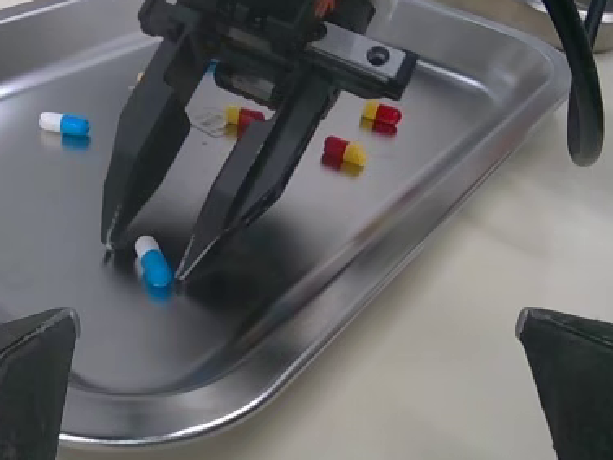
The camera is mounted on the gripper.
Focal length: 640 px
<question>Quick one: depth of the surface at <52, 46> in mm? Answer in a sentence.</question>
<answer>The photo places the surface at <52, 46> at a depth of 277 mm.</answer>
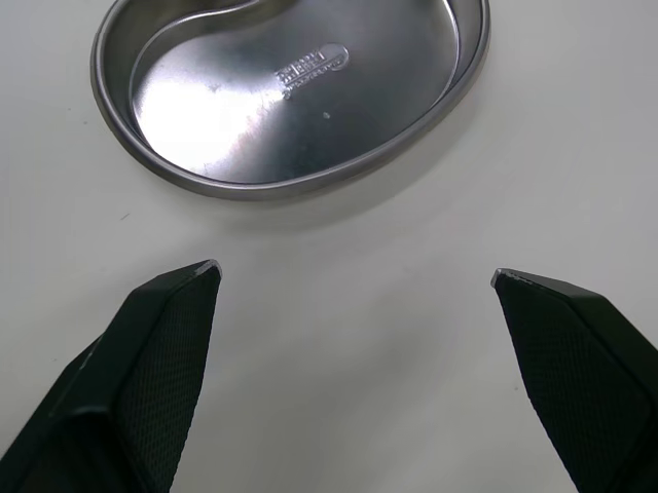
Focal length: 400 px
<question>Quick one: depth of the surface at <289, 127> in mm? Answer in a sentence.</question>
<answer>The photo places the surface at <289, 127> at a depth of 179 mm.</answer>
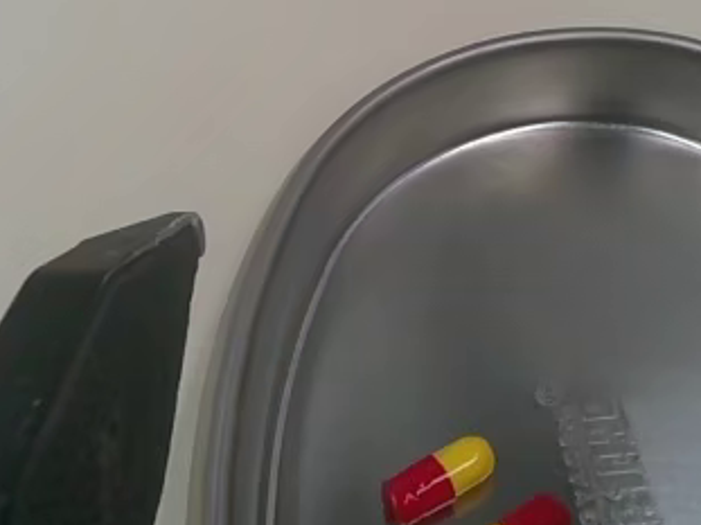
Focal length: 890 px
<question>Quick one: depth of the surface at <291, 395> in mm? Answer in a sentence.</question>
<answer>The photo places the surface at <291, 395> at a depth of 135 mm.</answer>
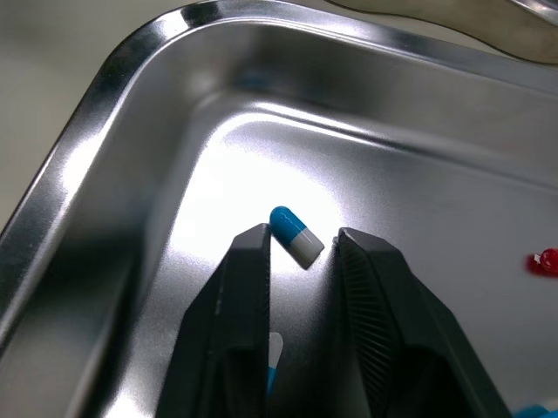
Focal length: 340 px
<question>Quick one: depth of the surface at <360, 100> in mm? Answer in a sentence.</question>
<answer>The photo places the surface at <360, 100> at a depth of 112 mm.</answer>
